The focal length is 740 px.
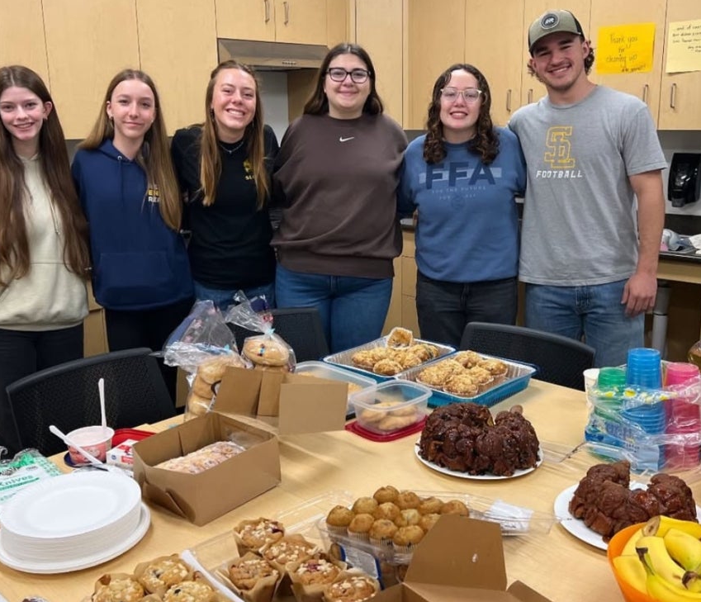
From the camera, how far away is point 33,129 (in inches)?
84.4

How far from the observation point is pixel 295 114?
183 inches

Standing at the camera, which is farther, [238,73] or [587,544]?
[238,73]

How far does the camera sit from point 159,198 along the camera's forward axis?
2.36m

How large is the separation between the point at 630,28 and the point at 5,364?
10.5 feet

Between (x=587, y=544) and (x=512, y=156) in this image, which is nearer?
(x=587, y=544)

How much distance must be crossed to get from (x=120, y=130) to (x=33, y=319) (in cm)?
65

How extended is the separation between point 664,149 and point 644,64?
20.9 inches

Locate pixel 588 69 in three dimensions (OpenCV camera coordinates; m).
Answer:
(0.79, -0.77, 2.50)

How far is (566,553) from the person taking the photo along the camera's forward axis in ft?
3.82

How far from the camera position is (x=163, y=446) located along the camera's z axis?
55.8 inches

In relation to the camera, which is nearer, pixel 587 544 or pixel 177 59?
pixel 587 544

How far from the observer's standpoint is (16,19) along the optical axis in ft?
10.2

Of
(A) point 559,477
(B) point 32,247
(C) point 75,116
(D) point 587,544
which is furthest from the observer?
(C) point 75,116

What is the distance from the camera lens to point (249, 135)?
2.50 meters

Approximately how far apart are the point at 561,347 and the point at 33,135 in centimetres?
165

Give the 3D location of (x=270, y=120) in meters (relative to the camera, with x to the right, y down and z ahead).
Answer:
(-0.51, -1.13, 4.65)

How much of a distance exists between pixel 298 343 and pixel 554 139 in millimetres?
1082

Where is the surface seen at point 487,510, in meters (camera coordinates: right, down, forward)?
(0.23, 0.35, 1.22)

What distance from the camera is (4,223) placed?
2118 mm

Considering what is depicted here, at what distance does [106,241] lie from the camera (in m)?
2.33

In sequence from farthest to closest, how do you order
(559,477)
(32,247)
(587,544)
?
1. (32,247)
2. (559,477)
3. (587,544)

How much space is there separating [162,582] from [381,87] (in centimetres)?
390
